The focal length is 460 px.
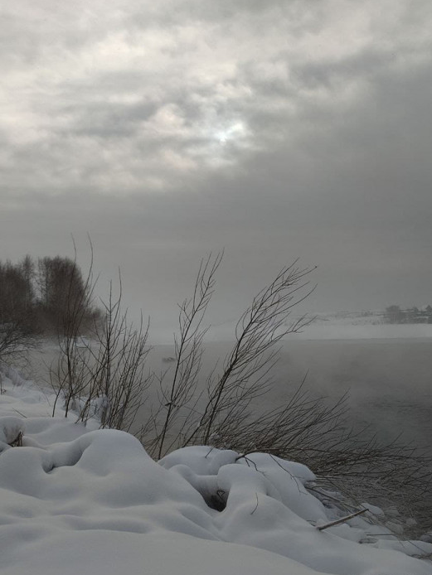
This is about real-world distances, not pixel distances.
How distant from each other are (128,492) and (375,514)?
225 centimetres

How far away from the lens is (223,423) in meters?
4.12

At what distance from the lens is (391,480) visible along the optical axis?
4273 mm

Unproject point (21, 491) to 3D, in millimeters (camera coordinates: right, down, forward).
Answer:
(-864, 907, 1999)

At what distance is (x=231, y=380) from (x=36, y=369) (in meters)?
11.6

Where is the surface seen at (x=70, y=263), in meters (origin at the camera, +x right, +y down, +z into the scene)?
(-9.66, -1.55, 30.35)

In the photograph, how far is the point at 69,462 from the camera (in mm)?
2386

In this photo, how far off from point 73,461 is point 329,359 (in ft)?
116

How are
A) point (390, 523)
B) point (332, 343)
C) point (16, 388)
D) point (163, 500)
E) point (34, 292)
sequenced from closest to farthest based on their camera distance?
1. point (163, 500)
2. point (390, 523)
3. point (16, 388)
4. point (34, 292)
5. point (332, 343)

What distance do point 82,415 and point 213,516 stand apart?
1500 millimetres

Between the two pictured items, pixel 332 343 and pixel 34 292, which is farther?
pixel 332 343

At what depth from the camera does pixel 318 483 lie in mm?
3428

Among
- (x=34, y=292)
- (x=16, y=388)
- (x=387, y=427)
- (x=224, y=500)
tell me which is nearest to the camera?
(x=224, y=500)

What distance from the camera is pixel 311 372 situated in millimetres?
25223

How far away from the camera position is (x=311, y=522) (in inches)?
95.2

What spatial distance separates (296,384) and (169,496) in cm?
1599

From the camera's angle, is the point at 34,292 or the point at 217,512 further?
the point at 34,292

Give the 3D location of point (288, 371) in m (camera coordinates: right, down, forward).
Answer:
(3.77, 4.42, 23.84)

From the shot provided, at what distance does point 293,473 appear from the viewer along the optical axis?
3.02m

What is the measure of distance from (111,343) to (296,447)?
1893mm

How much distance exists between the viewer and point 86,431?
3151mm

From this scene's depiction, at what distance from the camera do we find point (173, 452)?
120 inches

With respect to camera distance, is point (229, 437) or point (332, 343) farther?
point (332, 343)
